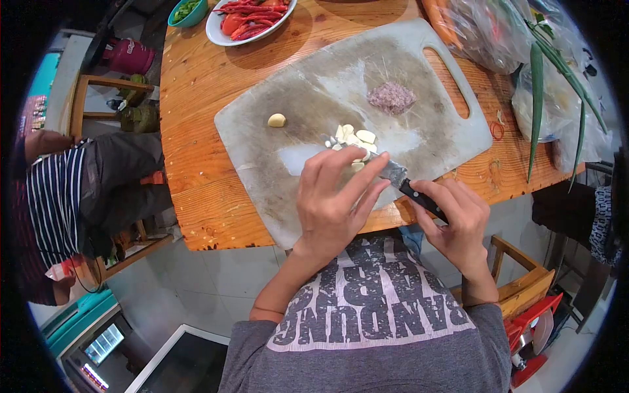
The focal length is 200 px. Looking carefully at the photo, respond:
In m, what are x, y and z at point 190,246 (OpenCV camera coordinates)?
(-0.262, 0.099, 0.341)

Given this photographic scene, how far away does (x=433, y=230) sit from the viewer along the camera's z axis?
20.9 centimetres

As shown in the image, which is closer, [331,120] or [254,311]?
[331,120]

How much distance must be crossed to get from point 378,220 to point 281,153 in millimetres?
171

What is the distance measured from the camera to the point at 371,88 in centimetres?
24.1

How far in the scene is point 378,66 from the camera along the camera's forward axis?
23.3 cm

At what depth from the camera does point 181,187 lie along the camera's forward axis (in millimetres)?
317

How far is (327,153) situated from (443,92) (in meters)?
0.214

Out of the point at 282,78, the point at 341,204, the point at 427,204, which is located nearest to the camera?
the point at 341,204

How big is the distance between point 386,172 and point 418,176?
6.4cm

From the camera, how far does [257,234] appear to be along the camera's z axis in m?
0.316

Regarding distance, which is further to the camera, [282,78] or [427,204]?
[282,78]

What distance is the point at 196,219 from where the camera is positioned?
326 millimetres

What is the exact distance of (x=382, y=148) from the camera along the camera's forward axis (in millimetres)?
258

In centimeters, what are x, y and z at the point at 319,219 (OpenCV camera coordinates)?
(0.1, 2.1, 19.4)

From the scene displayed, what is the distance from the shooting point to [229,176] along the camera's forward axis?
30.2 centimetres

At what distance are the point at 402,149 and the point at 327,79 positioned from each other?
14.2 centimetres

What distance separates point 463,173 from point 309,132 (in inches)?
9.67

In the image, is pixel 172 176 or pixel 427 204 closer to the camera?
pixel 427 204

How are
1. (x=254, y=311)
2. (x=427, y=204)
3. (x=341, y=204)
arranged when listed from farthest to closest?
(x=254, y=311) → (x=427, y=204) → (x=341, y=204)

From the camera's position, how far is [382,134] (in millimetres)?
255

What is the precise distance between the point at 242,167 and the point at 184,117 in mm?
169

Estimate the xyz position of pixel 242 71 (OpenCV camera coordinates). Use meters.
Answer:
(-0.125, -0.206, 0.264)
